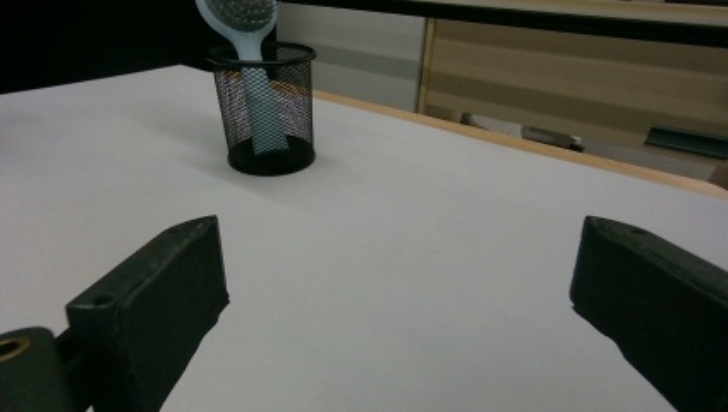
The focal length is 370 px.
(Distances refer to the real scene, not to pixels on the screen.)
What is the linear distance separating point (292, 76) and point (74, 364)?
0.272m

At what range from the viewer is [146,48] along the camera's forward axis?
100.2 centimetres

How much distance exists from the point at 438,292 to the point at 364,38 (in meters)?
1.517

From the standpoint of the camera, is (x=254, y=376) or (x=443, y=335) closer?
(x=254, y=376)

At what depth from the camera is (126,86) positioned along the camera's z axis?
1.783ft

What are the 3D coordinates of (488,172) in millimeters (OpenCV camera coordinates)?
(120, -32, 358)

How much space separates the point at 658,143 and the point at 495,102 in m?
0.537

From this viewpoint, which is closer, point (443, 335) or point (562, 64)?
point (443, 335)

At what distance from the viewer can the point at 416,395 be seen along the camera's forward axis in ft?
0.543

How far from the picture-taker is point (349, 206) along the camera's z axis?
29.5 cm

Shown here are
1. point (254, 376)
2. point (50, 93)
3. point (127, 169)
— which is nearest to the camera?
point (254, 376)

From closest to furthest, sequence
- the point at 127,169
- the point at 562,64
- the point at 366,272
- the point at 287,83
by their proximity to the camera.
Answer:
the point at 366,272 < the point at 287,83 < the point at 127,169 < the point at 562,64

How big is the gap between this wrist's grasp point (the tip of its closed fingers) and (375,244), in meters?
0.146

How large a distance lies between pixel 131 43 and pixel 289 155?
0.910m

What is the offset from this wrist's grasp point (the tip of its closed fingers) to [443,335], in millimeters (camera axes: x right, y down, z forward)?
(33, 61, 82)

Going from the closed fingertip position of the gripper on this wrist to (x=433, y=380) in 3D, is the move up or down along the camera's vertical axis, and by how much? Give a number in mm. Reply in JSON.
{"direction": "down", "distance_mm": 74}

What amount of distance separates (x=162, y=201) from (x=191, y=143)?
0.116 m

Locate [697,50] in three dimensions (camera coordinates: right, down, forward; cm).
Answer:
(93.2, -43.2, 103.5)

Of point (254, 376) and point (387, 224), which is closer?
point (254, 376)

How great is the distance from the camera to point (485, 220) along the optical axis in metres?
0.288

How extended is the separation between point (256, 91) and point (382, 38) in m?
1.355

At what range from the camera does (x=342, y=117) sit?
47.3cm

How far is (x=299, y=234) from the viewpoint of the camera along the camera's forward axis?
261mm

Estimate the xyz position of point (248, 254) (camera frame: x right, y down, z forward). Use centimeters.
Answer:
(-7.4, 3.2, 24.1)

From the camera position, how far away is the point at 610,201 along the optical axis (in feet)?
1.043

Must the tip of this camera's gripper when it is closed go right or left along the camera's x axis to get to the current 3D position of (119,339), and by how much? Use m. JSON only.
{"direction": "left", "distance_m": 0.046}

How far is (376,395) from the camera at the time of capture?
0.540ft
